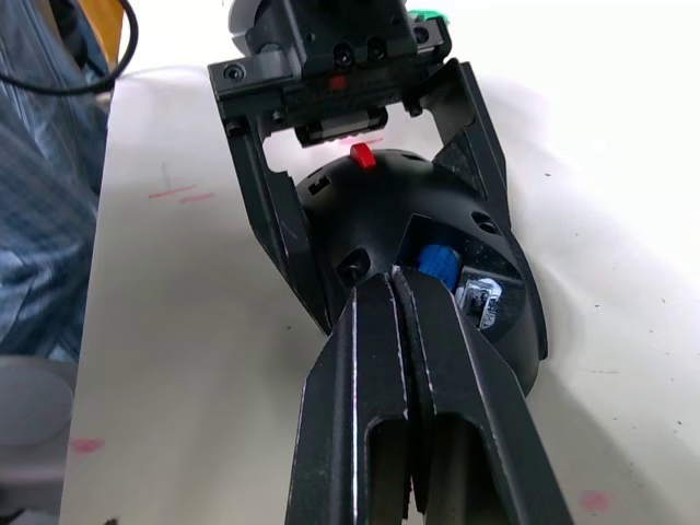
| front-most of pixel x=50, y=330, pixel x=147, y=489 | pixel x=147, y=489 |
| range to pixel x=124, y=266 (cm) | 17 |
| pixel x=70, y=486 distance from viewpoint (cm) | 11 |
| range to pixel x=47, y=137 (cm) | 68 |
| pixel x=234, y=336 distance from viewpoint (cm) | 14 |
